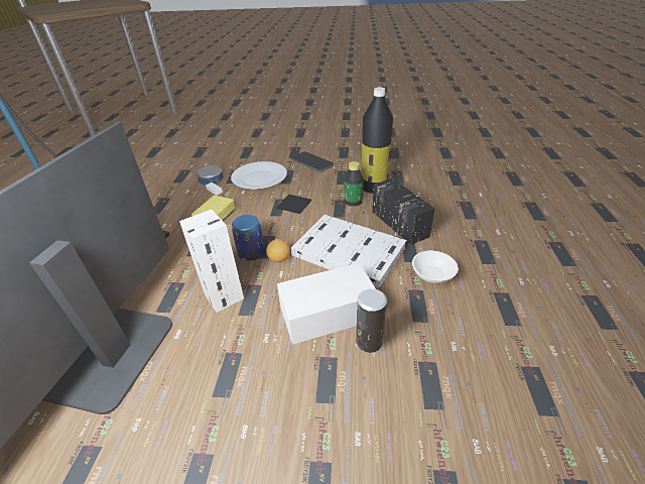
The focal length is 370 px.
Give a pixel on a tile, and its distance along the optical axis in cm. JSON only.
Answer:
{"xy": [294, 204], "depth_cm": 116.4}

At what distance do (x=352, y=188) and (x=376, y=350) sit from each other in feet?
1.728

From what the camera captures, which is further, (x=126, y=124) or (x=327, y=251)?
(x=126, y=124)

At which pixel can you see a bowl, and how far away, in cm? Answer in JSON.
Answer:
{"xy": [434, 266], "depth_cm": 92.2}

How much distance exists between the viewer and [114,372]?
0.717 meters

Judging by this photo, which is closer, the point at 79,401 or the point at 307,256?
the point at 79,401

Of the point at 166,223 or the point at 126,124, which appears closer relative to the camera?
the point at 166,223

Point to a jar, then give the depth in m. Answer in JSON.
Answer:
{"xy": [248, 237], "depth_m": 0.915}

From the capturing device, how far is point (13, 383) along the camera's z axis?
560 mm

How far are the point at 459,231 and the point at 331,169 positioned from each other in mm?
512

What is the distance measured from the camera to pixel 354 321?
2.567 ft

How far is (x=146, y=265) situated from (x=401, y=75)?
6.316 ft

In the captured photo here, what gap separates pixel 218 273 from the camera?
0.783 metres

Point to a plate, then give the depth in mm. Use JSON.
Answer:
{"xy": [259, 174], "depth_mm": 1316}

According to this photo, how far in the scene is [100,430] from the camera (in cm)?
64.2

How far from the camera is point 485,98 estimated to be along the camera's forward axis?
1850mm

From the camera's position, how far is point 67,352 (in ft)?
2.123

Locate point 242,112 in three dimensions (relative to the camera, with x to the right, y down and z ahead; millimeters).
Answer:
(-389, -628, 1817)

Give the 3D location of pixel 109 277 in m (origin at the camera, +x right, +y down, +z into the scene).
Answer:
(-0.411, 0.069, 0.722)

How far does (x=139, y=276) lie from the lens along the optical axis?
80.7cm

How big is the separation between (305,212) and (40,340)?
2.338 feet
